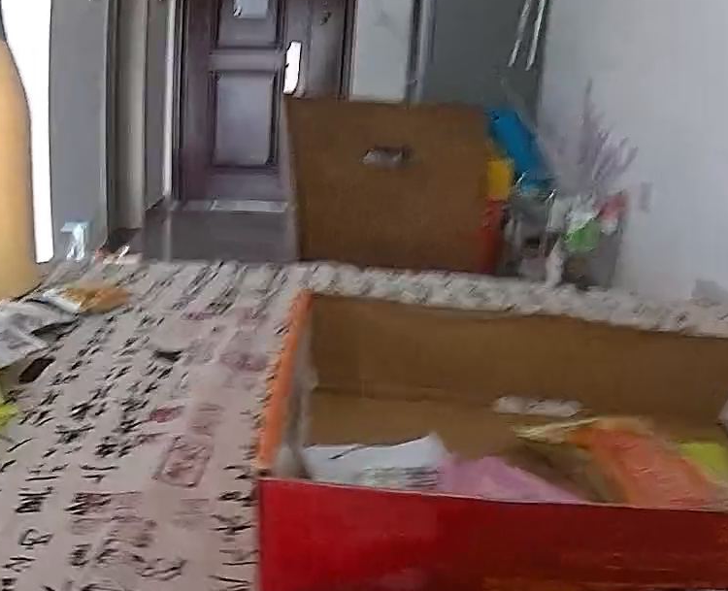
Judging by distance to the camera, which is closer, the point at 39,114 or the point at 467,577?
the point at 467,577

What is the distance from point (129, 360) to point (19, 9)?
2.524 meters

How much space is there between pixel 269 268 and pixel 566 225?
1.597 metres

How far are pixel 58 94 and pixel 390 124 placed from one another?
1912 mm

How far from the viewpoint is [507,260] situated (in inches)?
95.87

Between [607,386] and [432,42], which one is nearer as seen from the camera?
[607,386]

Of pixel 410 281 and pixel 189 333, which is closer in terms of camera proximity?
pixel 189 333

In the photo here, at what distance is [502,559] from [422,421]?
0.201m

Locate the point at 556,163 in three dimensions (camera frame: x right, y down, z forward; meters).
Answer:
(0.762, -0.546, 2.812)

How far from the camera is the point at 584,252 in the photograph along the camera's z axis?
2.186 metres

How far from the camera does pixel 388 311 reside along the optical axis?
1.526 feet

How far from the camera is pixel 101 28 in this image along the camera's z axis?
3.154m

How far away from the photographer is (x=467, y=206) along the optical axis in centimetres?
135.8

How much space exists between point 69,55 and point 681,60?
2291 mm

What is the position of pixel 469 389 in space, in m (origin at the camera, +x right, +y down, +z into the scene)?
(0.071, 0.062, 0.481)

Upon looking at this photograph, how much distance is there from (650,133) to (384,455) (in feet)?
6.460

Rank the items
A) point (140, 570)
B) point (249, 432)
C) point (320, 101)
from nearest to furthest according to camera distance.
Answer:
point (140, 570)
point (249, 432)
point (320, 101)

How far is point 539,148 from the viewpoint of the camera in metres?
2.774

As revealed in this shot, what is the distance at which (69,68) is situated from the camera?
276.8cm

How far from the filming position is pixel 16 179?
2.014 feet

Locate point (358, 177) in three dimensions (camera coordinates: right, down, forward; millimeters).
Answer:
(-9, -213, 1290)

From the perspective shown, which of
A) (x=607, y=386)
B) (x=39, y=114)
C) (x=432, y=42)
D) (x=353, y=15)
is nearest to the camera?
(x=607, y=386)

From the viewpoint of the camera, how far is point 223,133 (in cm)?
477.8
